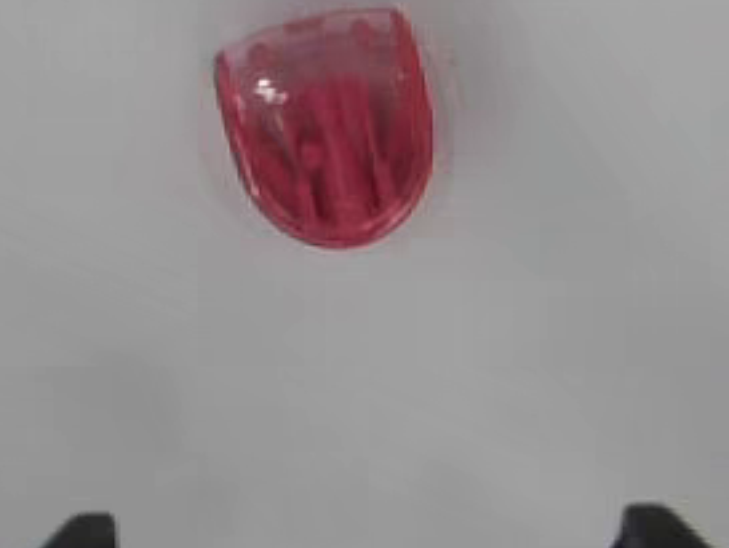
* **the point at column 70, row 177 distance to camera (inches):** 10
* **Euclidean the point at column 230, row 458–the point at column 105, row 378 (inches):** 1
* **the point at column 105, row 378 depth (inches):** 10
